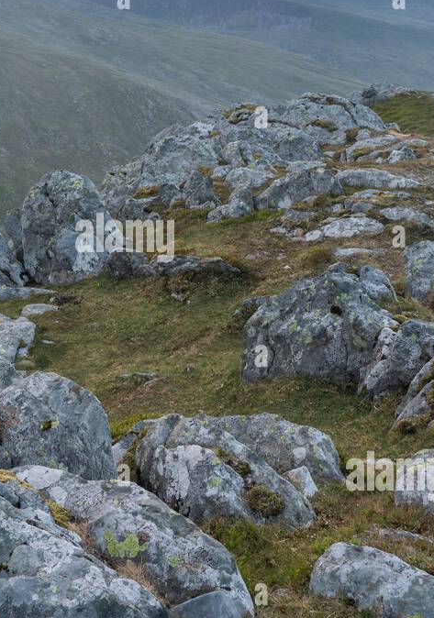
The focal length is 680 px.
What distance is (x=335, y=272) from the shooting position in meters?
38.1

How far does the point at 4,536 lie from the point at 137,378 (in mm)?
23519

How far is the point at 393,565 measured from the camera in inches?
739

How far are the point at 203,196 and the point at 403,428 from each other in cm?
4361

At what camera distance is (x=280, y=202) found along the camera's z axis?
63104 millimetres

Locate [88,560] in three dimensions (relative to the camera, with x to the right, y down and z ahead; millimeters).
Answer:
(-2860, 5571, 15139)

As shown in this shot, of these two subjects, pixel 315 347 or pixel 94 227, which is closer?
pixel 315 347

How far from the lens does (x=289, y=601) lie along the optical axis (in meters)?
18.6

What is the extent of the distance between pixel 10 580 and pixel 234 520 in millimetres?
9135

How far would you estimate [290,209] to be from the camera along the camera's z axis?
61.1 meters

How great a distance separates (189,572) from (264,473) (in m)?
7.09

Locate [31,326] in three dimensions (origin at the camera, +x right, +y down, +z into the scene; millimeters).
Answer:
(-12790, 1251, 46103)

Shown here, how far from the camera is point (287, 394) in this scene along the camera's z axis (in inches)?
1356

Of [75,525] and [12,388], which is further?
[12,388]

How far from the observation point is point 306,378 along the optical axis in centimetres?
3507

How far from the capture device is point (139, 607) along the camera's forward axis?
14.0m

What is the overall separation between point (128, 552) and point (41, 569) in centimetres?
332

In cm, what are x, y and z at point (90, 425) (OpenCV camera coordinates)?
(-469, 432, 2506)

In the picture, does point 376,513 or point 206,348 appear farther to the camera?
point 206,348

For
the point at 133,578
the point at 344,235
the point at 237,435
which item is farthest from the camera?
the point at 344,235

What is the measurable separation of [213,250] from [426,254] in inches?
682

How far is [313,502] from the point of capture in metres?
24.7

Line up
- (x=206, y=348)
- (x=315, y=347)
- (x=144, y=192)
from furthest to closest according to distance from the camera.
(x=144, y=192) > (x=206, y=348) > (x=315, y=347)
